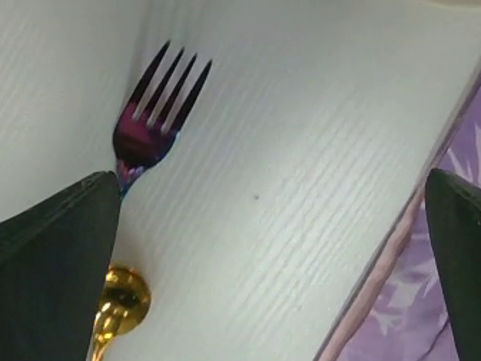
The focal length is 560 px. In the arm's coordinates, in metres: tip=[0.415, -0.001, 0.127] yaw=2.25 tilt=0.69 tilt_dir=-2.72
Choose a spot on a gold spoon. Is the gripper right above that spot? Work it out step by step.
Gold spoon: at (123, 307)
Where the gripper would land: (223, 109)
Gap right in the picture ≈ -0.049 m
Gap up in the picture ≈ -0.089 m
Picture right, in the arm's axes = (cos(yaw), sin(yaw)) = (cos(2.25), sin(2.25)) = (-0.628, 0.778)
Picture up, in the arm's axes = (-sin(yaw), cos(yaw)) = (-0.778, -0.628)
Move = gap right × picture right + gap up × picture up = -0.049 × (-0.628, 0.778) + (-0.089) × (-0.778, -0.628) = (0.100, 0.018) m
Goal = tip + move = (0.415, -0.001) + (0.100, 0.018) = (0.515, 0.017) m
Distance to move = √(0.100² + 0.018²) = 0.102 m
Lined up (within 0.02 m)? 0.102 ≥ 0.02, so no
